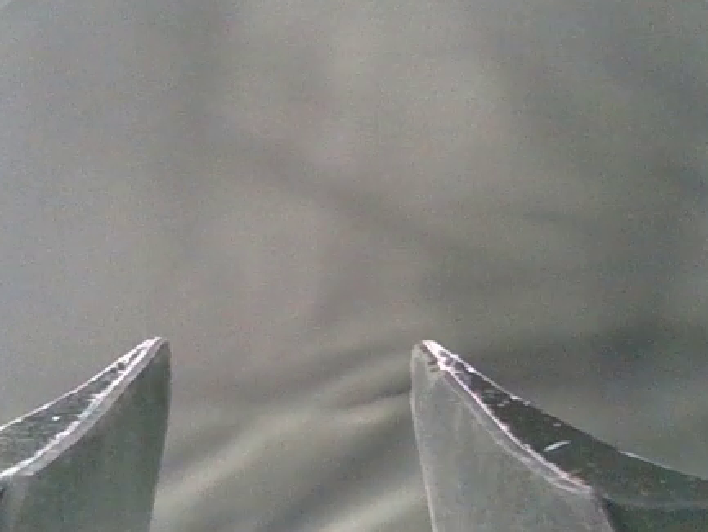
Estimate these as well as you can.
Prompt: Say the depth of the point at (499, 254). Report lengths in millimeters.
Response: 225 millimeters

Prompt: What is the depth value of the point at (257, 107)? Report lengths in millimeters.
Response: 277 millimeters

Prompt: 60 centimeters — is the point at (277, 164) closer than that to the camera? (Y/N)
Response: Y

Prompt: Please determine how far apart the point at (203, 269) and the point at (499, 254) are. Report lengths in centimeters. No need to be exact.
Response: 14 centimeters

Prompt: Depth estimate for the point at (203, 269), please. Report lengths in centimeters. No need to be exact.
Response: 30 centimeters

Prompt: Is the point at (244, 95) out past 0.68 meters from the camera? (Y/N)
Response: N

